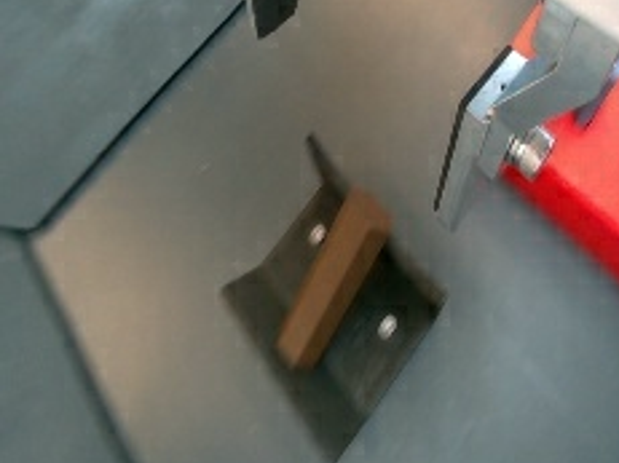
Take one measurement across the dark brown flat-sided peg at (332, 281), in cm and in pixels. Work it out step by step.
Real size: about 3.2 cm
Endpoints: (310, 270), (355, 293)
Apparent size = sqrt((355 - 310)^2 + (293 - 270)^2) = 51 px
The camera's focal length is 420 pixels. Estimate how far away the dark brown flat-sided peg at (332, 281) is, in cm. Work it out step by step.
Distance = focal length * real size / apparent size = 420 * 3.2 / 51 = 26.4 cm
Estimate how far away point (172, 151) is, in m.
0.383
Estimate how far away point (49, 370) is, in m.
0.323
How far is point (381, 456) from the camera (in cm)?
29.2
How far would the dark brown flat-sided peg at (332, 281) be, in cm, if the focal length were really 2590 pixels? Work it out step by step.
Distance = focal length * real size / apparent size = 2590 * 3.2 / 51 = 162.5 cm
